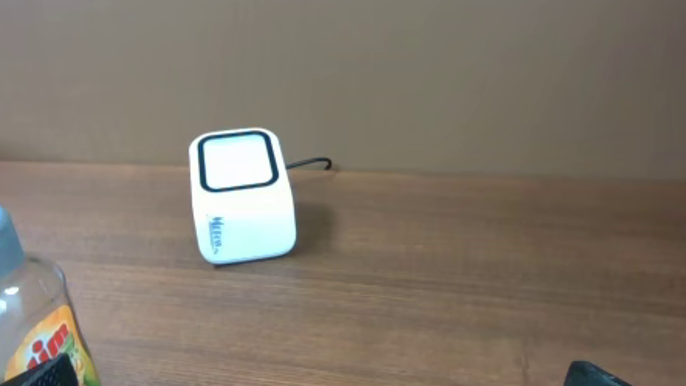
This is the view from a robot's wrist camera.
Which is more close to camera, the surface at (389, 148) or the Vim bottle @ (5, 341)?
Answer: the Vim bottle @ (5, 341)
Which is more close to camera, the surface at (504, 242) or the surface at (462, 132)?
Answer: the surface at (504, 242)
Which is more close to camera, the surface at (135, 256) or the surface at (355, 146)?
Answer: the surface at (135, 256)
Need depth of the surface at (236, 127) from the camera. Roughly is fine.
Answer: 63 centimetres
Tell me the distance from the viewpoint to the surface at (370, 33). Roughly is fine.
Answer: 56 centimetres
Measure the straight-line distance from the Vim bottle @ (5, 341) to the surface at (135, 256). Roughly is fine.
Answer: 27 centimetres
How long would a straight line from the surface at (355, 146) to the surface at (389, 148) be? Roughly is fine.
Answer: 4 centimetres
